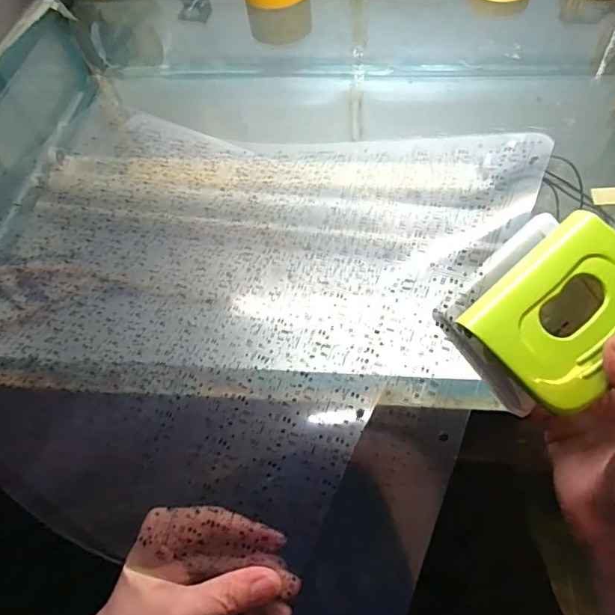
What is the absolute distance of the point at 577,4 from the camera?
2.009ft

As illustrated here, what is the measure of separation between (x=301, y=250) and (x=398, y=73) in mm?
618

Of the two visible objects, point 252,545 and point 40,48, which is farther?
point 40,48

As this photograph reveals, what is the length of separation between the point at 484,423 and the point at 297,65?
2.143ft

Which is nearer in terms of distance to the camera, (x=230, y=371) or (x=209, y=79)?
(x=230, y=371)

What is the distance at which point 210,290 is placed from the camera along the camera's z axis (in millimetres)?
376

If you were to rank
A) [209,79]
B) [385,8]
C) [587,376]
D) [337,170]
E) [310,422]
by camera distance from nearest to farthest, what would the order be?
1. [587,376]
2. [310,422]
3. [337,170]
4. [385,8]
5. [209,79]

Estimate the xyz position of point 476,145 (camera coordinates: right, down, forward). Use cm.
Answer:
(12.0, -11.6, 32.5)

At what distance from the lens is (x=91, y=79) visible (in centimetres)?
86.7

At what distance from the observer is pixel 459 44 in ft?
2.51

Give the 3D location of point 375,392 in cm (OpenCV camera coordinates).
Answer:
(4.0, 4.7, 28.0)

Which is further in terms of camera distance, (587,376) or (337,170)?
(337,170)

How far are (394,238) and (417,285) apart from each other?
4.1cm

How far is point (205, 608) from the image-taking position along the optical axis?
0.29 metres

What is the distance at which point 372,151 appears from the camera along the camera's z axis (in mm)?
386

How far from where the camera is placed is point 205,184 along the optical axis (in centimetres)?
47.8

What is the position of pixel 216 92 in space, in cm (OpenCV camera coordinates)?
(-17.5, -42.2, 91.2)

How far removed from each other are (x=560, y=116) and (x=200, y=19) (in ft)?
1.94

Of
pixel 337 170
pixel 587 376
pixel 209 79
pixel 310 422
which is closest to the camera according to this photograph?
pixel 587 376

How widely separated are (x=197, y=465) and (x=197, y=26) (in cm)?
73.0

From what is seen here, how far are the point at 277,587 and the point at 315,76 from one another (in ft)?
2.58

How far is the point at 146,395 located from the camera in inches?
13.34

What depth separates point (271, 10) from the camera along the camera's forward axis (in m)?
0.69
